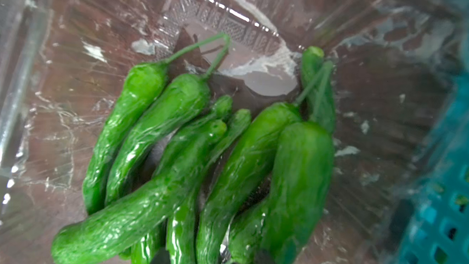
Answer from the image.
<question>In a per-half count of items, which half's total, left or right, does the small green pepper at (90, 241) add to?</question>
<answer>left</answer>
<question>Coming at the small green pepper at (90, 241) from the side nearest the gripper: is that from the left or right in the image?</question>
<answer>right</answer>
